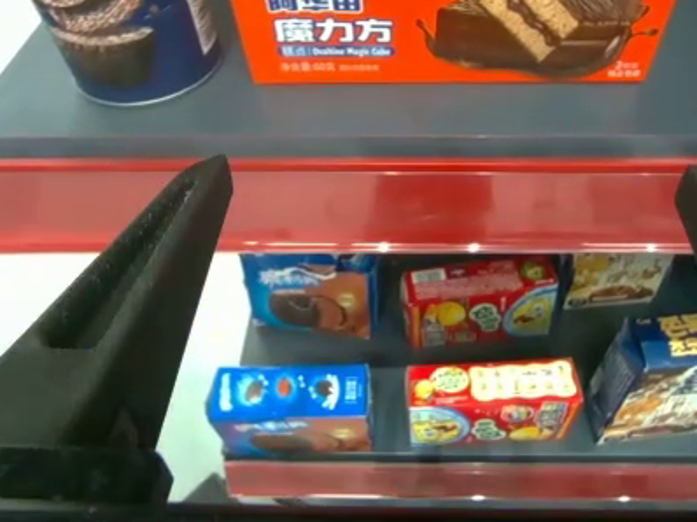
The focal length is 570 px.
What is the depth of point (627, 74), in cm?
24.6
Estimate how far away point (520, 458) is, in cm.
52.7
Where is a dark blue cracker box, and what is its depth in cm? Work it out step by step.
Location: (286, 410)
Endpoints: (207, 413), (368, 408)
Size in pixels = √((368 - 207)² + (413 - 408)²) = 161 px
Actual size ≈ 13.6 cm
Distance from the camera = focal length × actual size / size in pixels = 570 × 13.6 / 161 = 48.1 cm
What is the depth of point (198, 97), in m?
0.249
